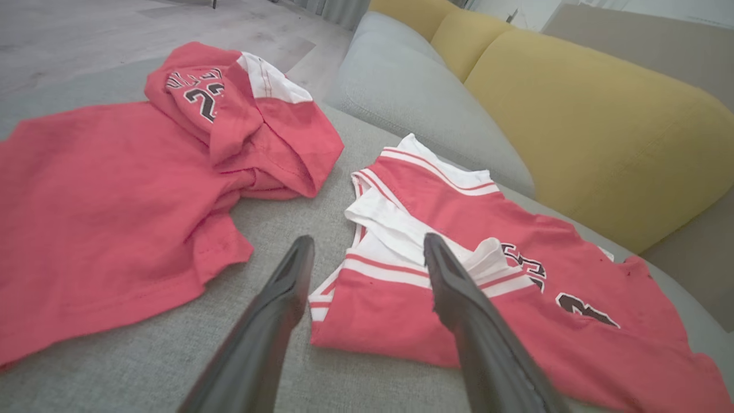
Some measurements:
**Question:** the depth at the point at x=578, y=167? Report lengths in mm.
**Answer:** 659mm.

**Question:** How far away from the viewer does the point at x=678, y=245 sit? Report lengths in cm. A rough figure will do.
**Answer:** 67cm.

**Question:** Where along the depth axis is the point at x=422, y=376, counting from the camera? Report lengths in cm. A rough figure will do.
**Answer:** 17cm.

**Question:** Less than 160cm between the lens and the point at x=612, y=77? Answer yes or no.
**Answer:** Yes.

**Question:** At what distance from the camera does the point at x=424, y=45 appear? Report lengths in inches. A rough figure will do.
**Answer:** 71in.

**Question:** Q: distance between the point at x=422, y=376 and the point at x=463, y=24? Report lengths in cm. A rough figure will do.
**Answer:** 220cm.

